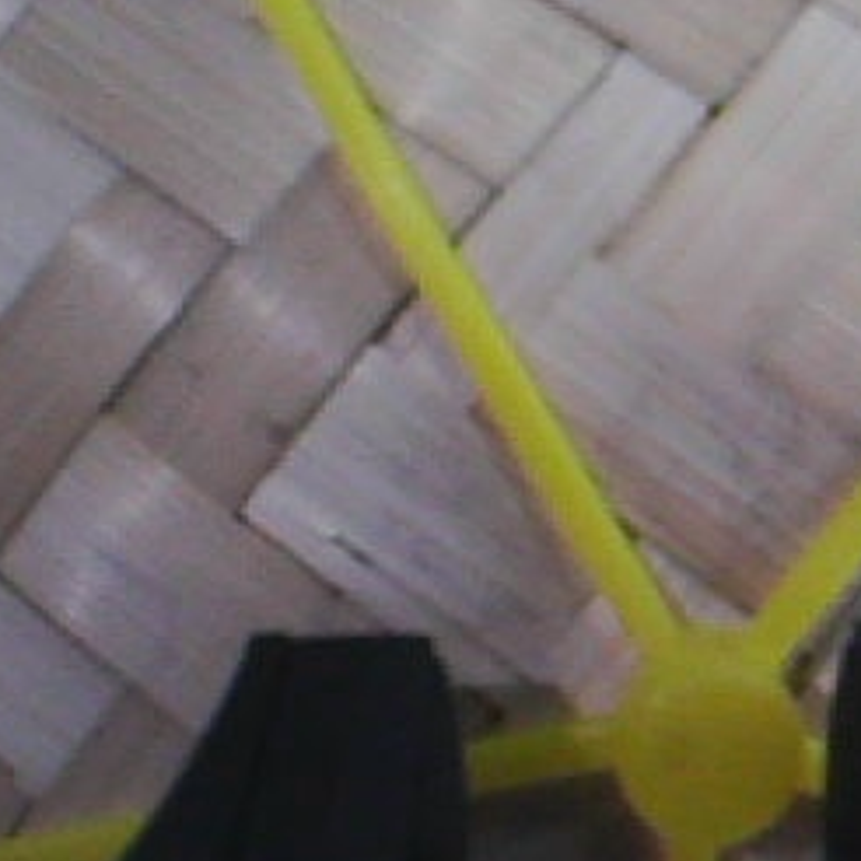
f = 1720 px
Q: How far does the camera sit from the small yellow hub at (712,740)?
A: 132 millimetres.
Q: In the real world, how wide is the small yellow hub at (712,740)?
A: 15 millimetres.
